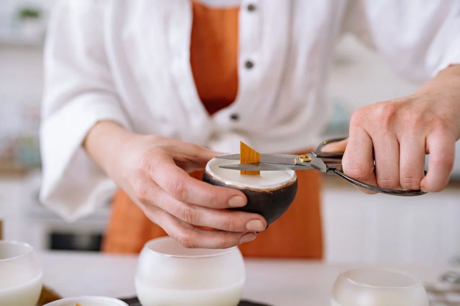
How much distance separates the camera from the black ceramic candle vessel? Use a full sentence.
The camera depth at the black ceramic candle vessel is 58.8 cm.

From this vantage point, how far off is the scissors? Use a full sentence.
The scissors lie at roughly 61.6 cm from the camera.

What depth would a depth sensor at the camera report for the glass tumbler at [378, 288]? Use a full sentence.
The depth of the glass tumbler at [378, 288] is 63.8 cm.

What is the distance between the camera and the frosted glass candle jar at [88, 302]? Use a full sentence.
The frosted glass candle jar at [88, 302] is at a depth of 62.8 cm.

